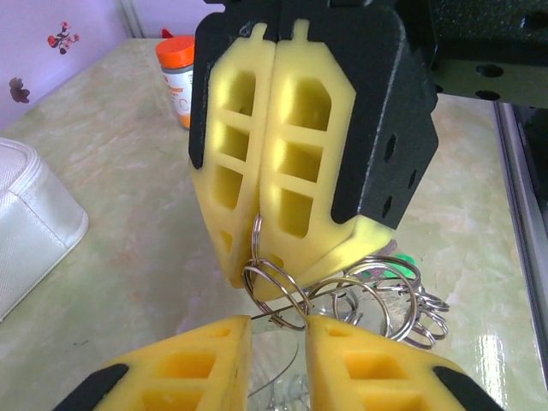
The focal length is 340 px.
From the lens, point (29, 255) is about 299 mm away.
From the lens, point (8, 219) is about 276 mm away.
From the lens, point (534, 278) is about 270 mm away.
